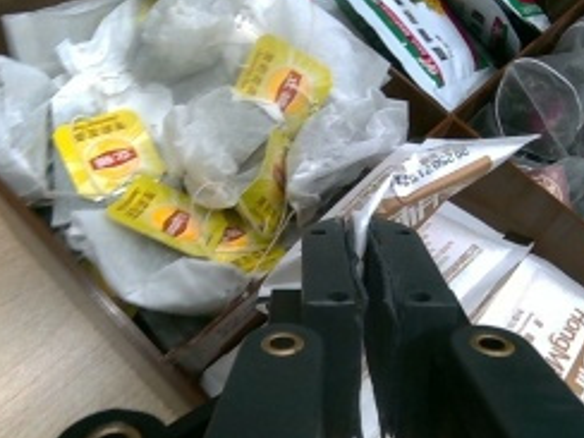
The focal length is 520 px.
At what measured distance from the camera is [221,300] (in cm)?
13.5

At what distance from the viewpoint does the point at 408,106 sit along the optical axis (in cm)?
16.9

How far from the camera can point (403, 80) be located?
18.5 cm

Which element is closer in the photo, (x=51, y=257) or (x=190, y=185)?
(x=51, y=257)

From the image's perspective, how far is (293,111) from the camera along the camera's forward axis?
7.36 inches

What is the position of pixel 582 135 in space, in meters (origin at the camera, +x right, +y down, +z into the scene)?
(0.116, -0.033, 0.204)

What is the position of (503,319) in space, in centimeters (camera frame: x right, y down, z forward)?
(6.8, 3.2, 16.4)

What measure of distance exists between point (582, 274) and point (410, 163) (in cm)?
10.1

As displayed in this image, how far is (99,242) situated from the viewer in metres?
0.14

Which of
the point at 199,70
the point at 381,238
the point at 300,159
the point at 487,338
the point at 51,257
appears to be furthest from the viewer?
the point at 199,70

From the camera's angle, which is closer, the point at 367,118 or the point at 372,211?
the point at 372,211

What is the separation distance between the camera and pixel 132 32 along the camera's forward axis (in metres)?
0.19

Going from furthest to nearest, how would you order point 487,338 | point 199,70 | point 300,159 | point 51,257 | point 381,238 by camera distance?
point 199,70 > point 300,159 > point 51,257 > point 381,238 > point 487,338

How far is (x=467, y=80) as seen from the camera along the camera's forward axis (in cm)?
20.9

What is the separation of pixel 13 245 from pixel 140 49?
8.2 centimetres

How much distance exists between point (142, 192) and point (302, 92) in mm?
66

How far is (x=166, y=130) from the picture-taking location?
0.507 ft

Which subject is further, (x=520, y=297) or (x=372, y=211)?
(x=520, y=297)

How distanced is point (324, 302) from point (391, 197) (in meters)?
0.04

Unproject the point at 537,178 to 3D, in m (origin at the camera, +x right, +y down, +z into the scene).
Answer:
(0.089, -0.015, 0.186)

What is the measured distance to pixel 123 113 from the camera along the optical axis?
0.18m

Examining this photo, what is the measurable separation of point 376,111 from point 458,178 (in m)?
0.06

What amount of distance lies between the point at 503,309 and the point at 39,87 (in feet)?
0.56
